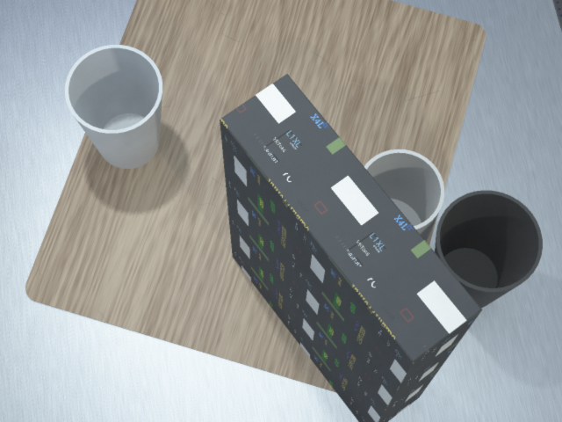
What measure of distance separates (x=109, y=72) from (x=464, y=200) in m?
0.32

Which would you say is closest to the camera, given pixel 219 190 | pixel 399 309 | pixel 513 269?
pixel 399 309

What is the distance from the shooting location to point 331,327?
0.82 metres

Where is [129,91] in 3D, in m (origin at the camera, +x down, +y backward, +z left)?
(-0.106, -1.014, 0.134)

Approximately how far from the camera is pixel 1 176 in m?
1.03

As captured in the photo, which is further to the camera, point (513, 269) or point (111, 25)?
point (111, 25)

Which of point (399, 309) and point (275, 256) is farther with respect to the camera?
point (275, 256)

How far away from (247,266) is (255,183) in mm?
233

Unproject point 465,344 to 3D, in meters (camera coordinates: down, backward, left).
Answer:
(0.115, -0.986, -0.160)

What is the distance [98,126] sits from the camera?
1030 millimetres

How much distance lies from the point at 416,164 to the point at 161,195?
23.8cm

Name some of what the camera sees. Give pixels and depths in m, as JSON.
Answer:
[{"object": "box", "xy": [337, 256], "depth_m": 0.695}]

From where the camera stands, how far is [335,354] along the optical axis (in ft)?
2.86

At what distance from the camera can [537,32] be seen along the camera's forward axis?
108.7 cm

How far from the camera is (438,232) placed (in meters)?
0.91

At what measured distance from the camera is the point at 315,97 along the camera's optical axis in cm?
106.0

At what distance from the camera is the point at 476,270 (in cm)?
100.4

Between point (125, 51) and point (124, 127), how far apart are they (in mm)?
105
